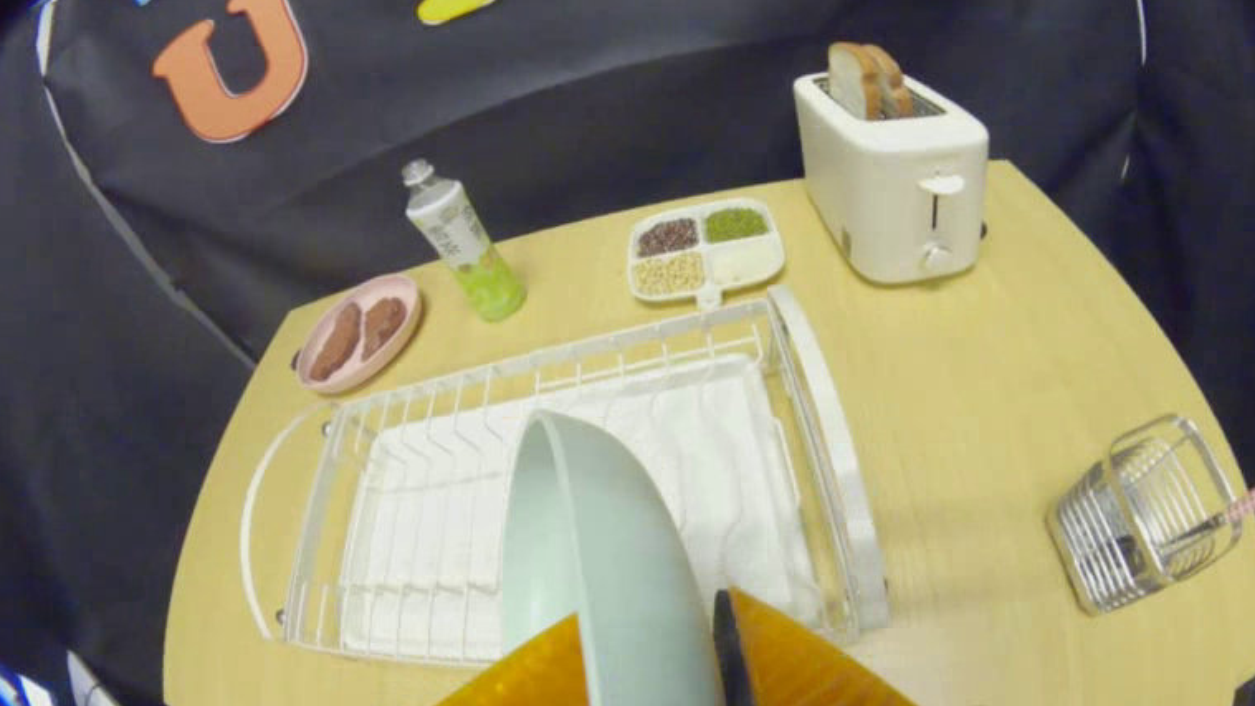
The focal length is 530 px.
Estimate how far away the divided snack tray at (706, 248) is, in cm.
58.7
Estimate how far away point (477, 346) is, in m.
0.56
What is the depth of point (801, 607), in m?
0.30
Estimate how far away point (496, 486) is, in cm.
40.7
